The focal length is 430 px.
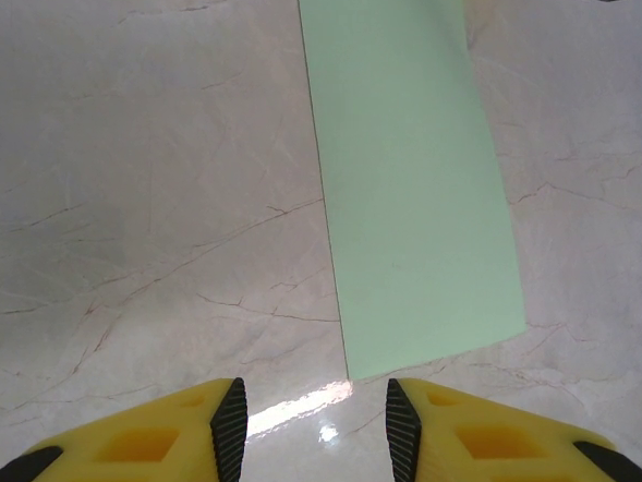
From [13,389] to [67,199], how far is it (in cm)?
5.9

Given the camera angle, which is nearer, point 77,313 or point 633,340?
point 77,313

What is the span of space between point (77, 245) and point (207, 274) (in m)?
0.043

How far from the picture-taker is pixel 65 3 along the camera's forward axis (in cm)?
13.0

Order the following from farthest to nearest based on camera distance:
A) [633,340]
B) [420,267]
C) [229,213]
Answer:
1. [633,340]
2. [420,267]
3. [229,213]

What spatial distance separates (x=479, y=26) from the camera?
8.76 inches

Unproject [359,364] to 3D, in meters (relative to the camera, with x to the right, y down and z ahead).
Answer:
(0.016, 0.054, 0.186)

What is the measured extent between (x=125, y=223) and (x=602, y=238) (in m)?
0.285

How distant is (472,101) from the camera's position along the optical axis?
22.0cm

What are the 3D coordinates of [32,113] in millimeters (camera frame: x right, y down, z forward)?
(-87, -38, 126)

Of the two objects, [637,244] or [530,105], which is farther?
[637,244]

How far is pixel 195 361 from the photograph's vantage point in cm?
15.1

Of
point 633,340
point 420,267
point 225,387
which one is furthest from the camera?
point 633,340

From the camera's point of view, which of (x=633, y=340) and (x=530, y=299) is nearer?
(x=530, y=299)

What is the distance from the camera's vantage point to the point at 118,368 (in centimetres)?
13.8

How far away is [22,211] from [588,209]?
0.978 feet

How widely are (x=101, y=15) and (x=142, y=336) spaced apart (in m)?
0.106

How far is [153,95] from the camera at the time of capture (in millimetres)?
143

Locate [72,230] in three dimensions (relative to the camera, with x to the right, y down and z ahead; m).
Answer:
(-0.078, -0.003, 0.132)

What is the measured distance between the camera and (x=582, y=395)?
0.271m

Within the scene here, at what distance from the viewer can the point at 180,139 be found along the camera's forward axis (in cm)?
14.8

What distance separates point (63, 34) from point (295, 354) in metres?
0.137

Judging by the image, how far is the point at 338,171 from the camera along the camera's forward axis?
18.0cm
